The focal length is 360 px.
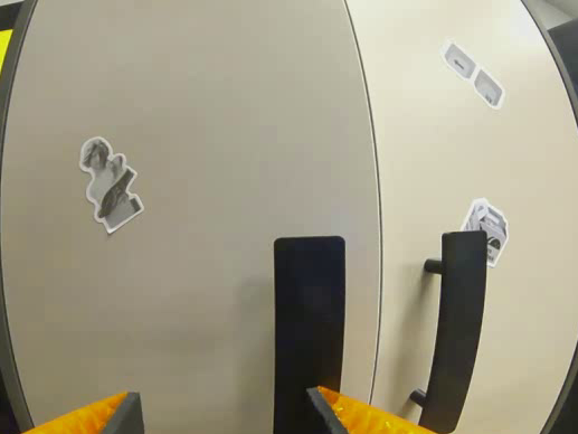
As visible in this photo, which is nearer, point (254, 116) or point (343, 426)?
point (343, 426)

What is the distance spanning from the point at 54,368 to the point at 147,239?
5.34 inches

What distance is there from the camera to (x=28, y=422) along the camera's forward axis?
0.186m

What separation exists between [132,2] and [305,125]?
182mm

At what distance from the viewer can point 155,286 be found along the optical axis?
203 millimetres

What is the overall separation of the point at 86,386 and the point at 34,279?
0.096 metres

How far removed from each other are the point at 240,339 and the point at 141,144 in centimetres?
15.1

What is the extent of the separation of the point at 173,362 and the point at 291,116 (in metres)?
0.188

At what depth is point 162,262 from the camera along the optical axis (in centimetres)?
20.4

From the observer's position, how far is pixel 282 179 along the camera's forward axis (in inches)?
8.13

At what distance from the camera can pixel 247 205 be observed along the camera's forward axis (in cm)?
20.6

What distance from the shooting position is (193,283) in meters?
0.203

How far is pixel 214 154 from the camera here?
20.8 cm

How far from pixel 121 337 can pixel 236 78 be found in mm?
204

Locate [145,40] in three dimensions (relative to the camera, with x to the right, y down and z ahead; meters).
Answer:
(-0.096, -0.146, 0.213)

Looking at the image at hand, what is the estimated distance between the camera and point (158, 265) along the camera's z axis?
8.02 inches

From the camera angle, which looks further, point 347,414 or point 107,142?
point 107,142

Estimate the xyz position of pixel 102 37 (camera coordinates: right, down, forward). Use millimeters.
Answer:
(-133, -159, 212)

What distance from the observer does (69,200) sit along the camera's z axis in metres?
0.205

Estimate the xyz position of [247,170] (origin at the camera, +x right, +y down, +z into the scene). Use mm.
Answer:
(-24, -31, 207)

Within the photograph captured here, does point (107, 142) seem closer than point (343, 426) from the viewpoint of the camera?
No
